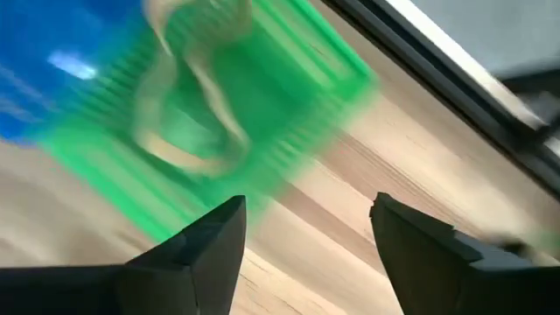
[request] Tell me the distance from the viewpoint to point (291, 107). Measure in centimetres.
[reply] Roughly 21.3 centimetres.
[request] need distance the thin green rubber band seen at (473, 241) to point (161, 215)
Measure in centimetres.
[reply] I don't see the thin green rubber band anywhere in the frame.
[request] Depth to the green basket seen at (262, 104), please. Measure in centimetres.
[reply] Roughly 21.0 centimetres.
